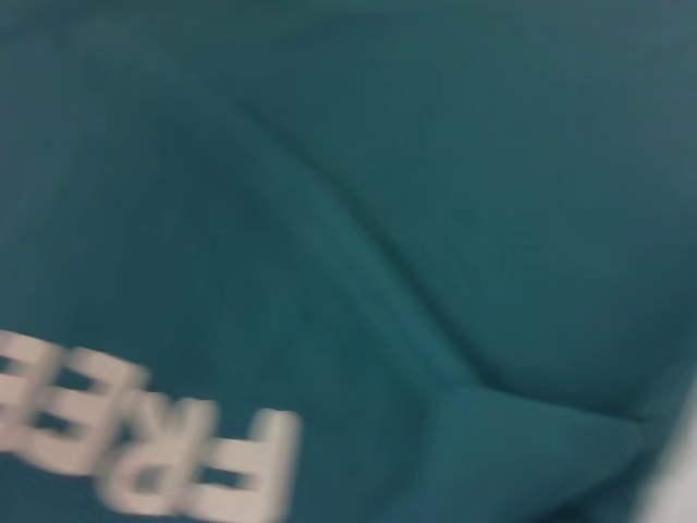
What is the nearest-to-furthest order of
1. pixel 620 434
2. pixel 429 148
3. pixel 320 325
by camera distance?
pixel 620 434, pixel 320 325, pixel 429 148

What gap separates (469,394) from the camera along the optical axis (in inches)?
9.94

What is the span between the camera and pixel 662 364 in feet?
0.878

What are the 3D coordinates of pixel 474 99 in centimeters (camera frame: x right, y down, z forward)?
(6.7, -9.3, 37.2)

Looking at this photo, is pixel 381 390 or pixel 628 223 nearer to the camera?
pixel 381 390

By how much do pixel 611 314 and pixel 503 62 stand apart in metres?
0.176

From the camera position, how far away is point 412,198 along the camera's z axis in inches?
13.06

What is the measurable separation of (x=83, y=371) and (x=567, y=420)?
19.9 centimetres

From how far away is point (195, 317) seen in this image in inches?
11.73

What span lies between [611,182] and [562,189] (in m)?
0.024

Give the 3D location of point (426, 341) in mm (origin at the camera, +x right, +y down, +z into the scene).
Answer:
(30, 33, 279)

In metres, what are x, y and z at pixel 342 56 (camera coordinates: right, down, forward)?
(-0.007, -0.127, 0.402)

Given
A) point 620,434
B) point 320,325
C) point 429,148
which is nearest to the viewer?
point 620,434

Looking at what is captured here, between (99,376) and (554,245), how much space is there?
0.212 m

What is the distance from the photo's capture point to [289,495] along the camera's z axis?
24.8 cm

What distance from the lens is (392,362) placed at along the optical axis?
275 mm

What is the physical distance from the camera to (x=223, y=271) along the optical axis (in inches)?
12.28

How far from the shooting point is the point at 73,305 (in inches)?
12.03

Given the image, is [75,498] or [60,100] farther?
[60,100]

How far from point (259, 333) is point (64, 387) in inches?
3.31

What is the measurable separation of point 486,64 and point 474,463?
0.246 meters

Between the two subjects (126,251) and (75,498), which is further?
(126,251)

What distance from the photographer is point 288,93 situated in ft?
1.262
